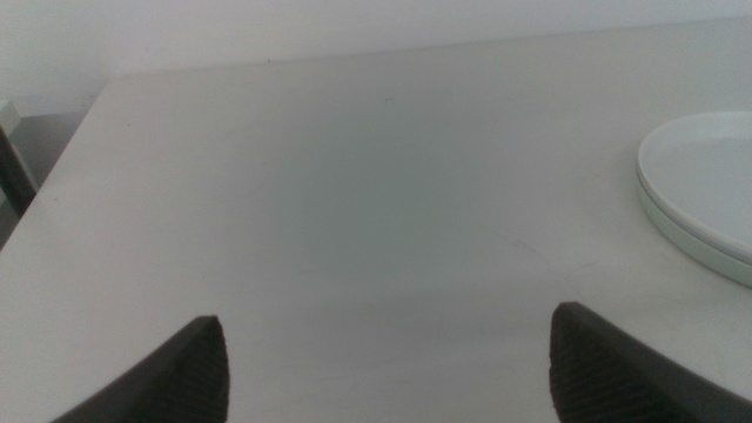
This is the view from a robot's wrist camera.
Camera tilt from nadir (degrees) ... 54 deg
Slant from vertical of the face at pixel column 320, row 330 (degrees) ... 90 deg
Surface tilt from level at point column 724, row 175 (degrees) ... 3 deg
